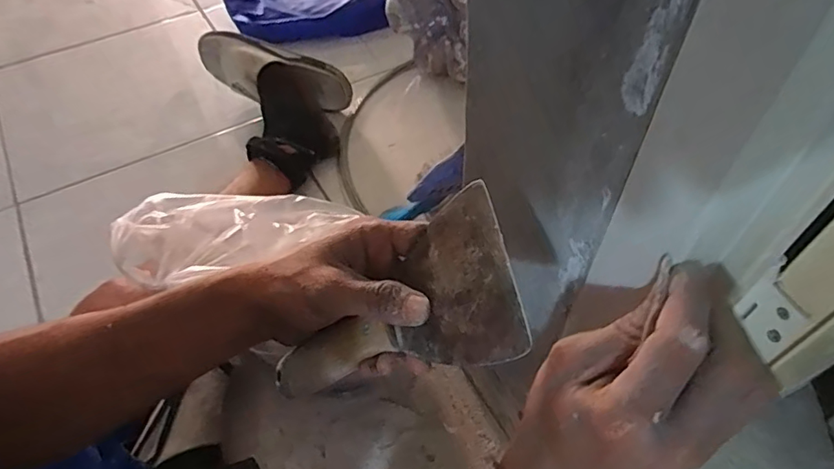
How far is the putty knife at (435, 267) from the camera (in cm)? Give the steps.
Opposite edges: (276, 368), (521, 301)
Physical size across the view ≈ 14.0 cm
Apparent size = sqrt((521 - 276)^2 + (368 - 301)^2) = 254 px
Focal length ≈ 520 px
Distance = focal length * physical size / apparent size = 520 * 14.0 / 254 = 28.7 cm
